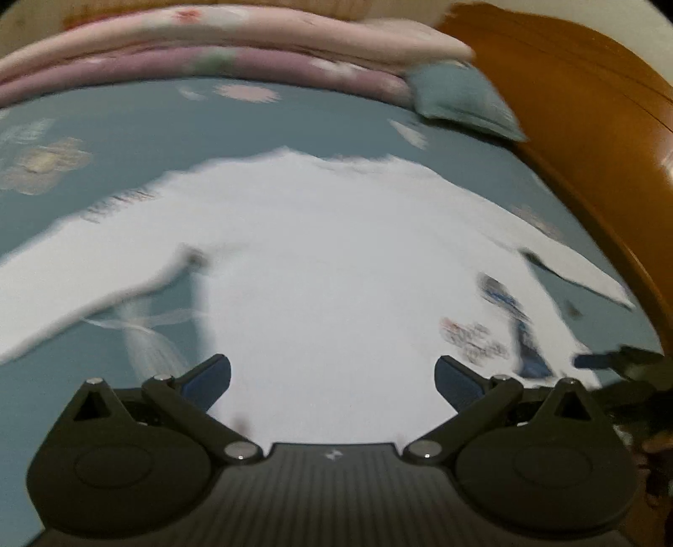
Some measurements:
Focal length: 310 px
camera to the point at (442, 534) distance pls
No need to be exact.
37mm.
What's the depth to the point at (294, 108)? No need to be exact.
619mm.
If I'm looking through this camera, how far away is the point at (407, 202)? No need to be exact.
451mm.
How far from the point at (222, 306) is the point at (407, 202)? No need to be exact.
316mm.
